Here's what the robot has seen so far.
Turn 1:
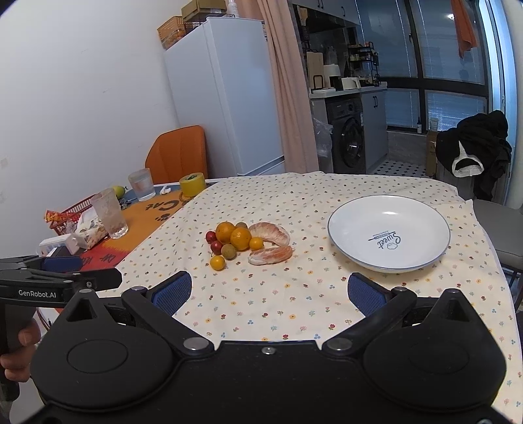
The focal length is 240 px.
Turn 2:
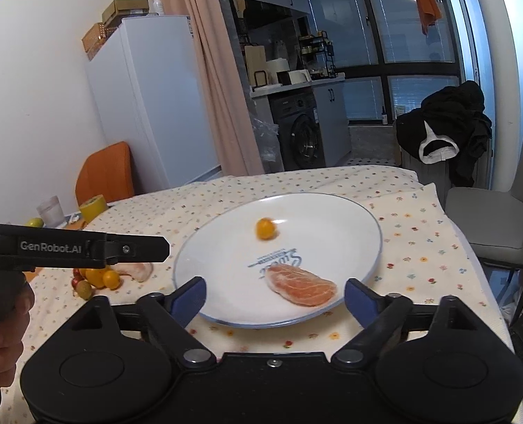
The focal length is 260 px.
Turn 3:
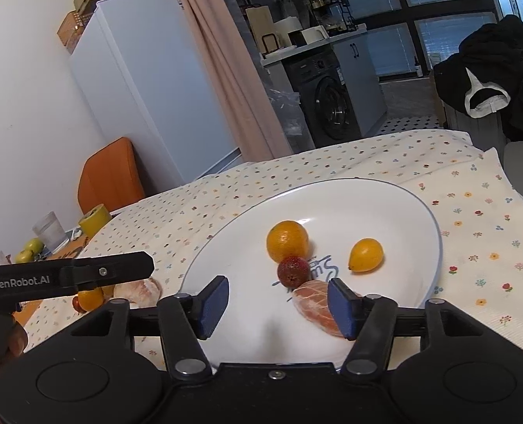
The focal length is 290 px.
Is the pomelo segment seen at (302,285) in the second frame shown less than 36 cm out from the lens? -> yes
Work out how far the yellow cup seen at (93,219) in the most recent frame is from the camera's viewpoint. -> approx. 58.9 cm
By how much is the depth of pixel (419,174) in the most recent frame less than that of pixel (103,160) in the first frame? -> 86.0 cm
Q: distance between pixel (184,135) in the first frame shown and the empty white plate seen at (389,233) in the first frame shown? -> approx. 122.5 cm
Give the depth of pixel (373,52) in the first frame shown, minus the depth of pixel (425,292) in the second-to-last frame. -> 193.2 cm
